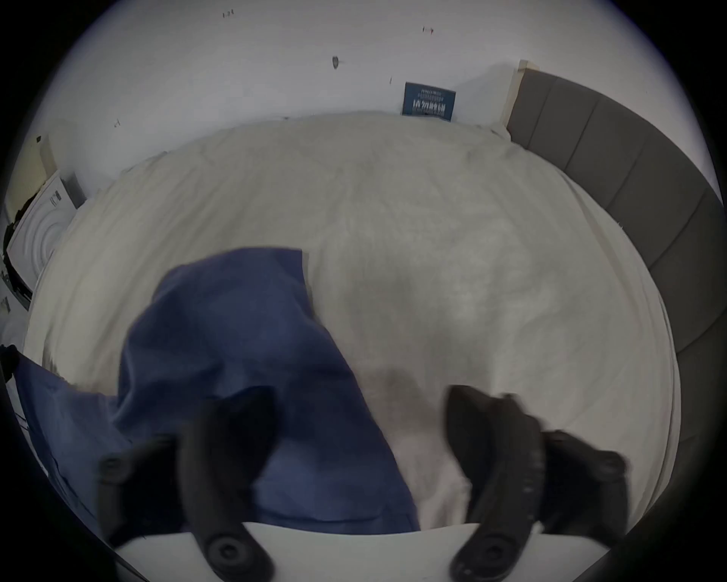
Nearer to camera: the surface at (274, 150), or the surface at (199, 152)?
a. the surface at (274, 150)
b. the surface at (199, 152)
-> a. the surface at (274, 150)
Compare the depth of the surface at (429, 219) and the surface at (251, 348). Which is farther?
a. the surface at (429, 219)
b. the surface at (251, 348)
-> a. the surface at (429, 219)
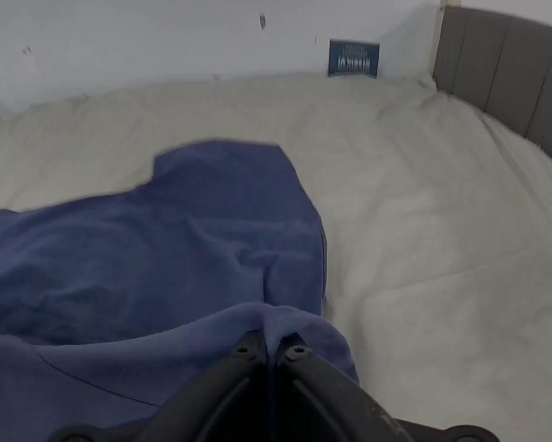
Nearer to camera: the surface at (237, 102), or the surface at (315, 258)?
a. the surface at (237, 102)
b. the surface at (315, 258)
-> b. the surface at (315, 258)
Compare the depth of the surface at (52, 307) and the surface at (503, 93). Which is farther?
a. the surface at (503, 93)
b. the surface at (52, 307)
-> a. the surface at (503, 93)
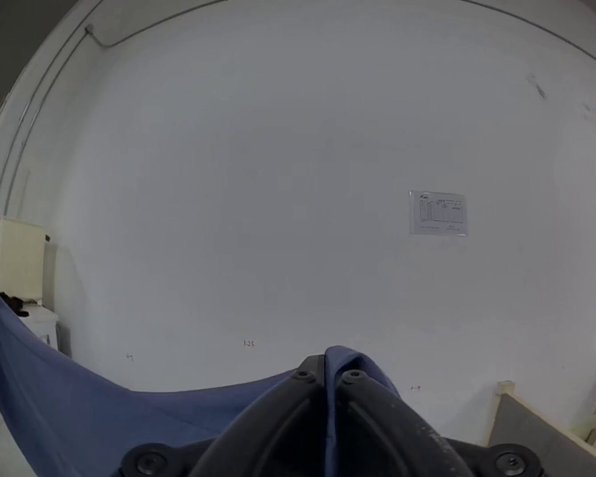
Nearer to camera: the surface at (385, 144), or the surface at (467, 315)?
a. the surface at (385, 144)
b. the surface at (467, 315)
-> b. the surface at (467, 315)
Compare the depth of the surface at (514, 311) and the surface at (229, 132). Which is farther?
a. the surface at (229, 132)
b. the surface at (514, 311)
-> a. the surface at (229, 132)
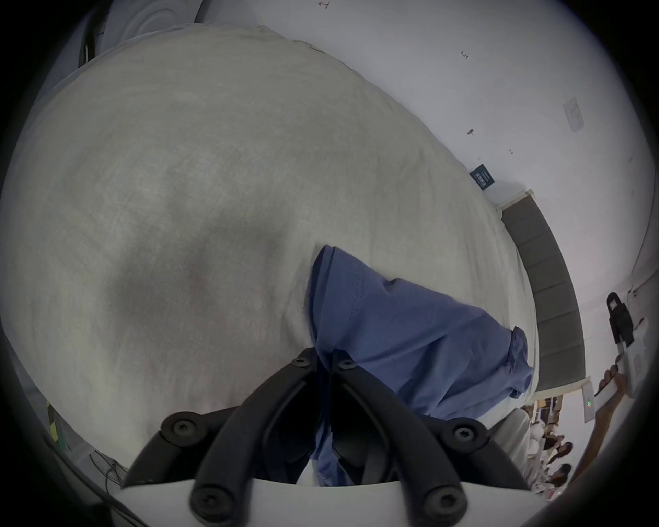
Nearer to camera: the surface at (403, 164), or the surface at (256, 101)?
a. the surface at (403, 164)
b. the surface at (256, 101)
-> b. the surface at (256, 101)
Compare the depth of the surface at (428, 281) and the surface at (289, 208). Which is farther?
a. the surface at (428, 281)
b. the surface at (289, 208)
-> a. the surface at (428, 281)
